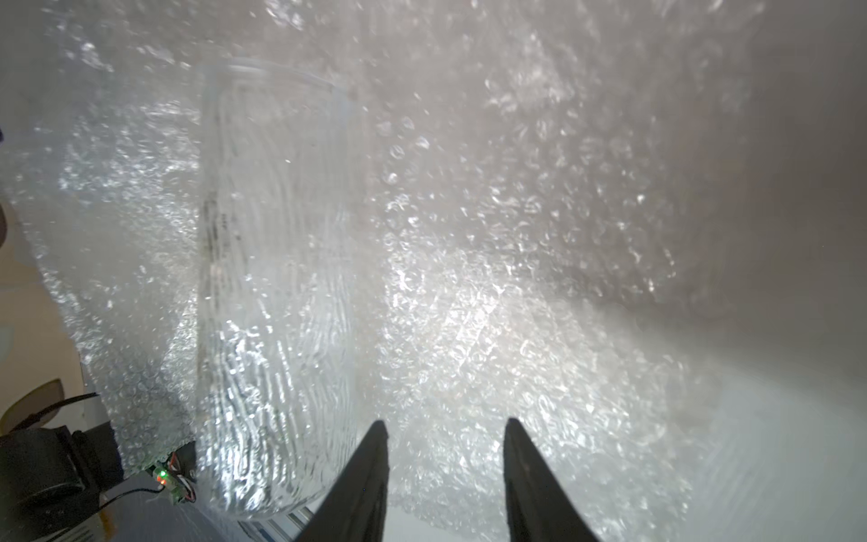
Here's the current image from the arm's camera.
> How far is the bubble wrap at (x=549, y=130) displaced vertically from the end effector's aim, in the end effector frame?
Jog 79 mm up.
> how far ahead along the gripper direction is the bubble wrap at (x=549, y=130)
About 75 mm, forward only.
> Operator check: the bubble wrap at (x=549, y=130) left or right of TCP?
Right, judging by the image.
